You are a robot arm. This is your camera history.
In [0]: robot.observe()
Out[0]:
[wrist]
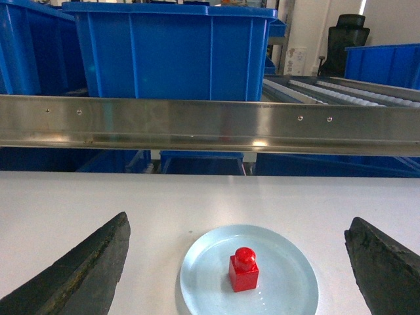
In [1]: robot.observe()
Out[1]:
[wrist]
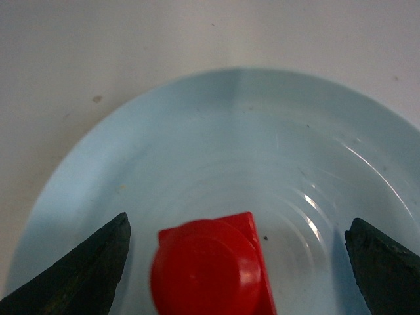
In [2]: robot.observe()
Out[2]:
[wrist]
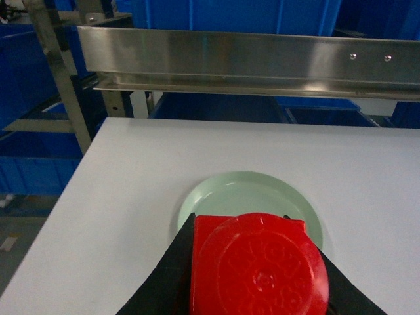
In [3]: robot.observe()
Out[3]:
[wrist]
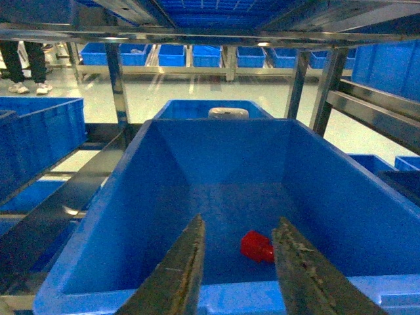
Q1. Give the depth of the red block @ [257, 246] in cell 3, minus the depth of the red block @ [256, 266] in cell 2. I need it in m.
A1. 0.363 m

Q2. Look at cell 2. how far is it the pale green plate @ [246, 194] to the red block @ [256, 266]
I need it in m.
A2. About 0.333 m

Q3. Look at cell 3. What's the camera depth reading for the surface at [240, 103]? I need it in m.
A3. About 1.039 m

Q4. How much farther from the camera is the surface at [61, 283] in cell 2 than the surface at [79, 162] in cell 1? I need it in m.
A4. 0.165 m

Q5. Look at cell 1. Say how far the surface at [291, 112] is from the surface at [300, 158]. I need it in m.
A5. About 0.024 m

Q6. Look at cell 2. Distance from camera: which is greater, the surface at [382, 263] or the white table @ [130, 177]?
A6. The white table @ [130, 177]

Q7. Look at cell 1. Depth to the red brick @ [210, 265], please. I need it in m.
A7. About 0.068 m

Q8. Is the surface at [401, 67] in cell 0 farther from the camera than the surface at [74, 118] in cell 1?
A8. Yes

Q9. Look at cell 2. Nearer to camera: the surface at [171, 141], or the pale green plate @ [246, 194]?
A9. The pale green plate @ [246, 194]

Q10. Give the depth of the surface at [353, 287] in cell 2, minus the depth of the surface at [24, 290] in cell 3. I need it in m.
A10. -0.319 m

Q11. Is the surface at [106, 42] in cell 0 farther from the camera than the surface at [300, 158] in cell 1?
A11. Yes

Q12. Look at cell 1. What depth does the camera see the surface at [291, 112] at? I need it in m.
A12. About 0.130 m

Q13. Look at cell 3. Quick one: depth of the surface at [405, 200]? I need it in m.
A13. About 0.297 m

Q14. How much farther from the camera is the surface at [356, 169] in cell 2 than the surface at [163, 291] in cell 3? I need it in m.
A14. 0.395 m

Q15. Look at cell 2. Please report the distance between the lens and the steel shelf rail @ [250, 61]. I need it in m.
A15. About 0.402 m

